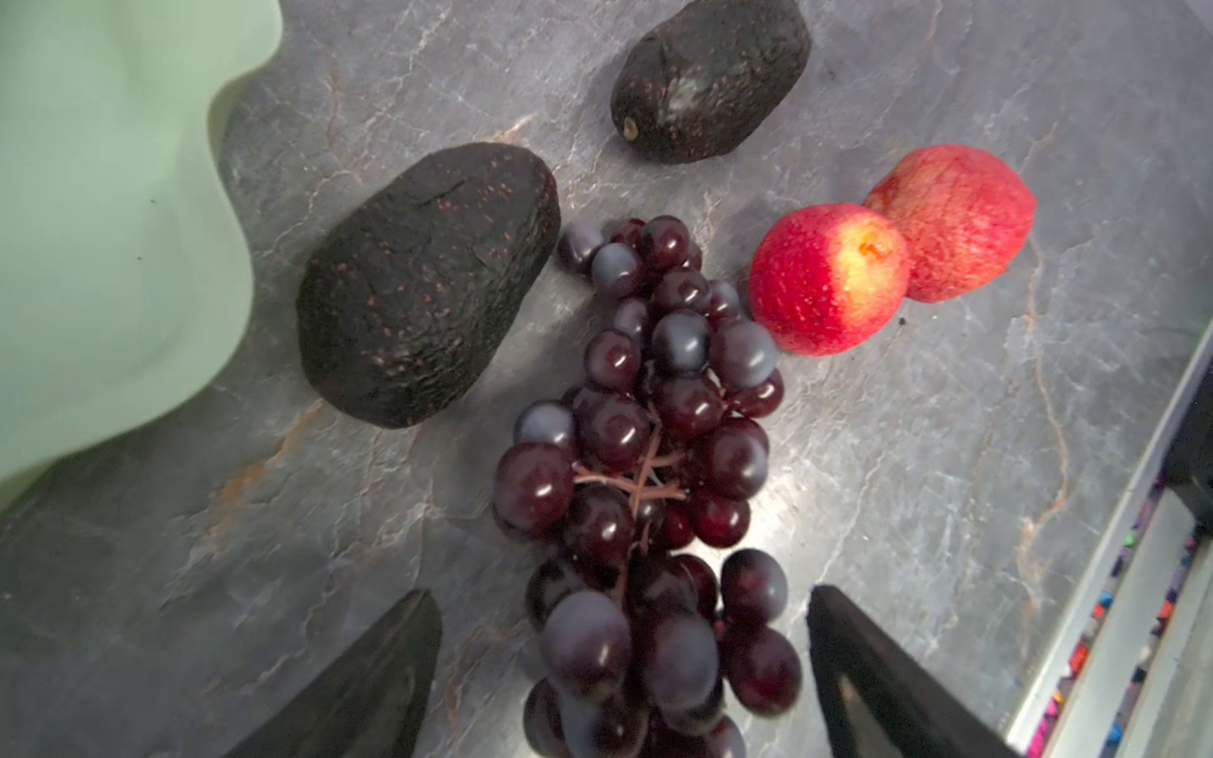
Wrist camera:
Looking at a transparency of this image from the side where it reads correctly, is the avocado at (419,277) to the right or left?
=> left
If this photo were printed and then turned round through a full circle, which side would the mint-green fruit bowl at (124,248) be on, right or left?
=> left
